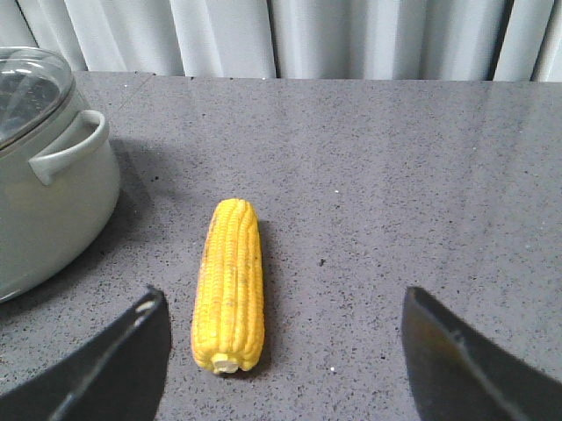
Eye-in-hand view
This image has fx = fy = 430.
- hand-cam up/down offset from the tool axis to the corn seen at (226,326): down: 11 centimetres
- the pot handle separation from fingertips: 31 centimetres
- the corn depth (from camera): 28 centimetres
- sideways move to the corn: left: 4 centimetres
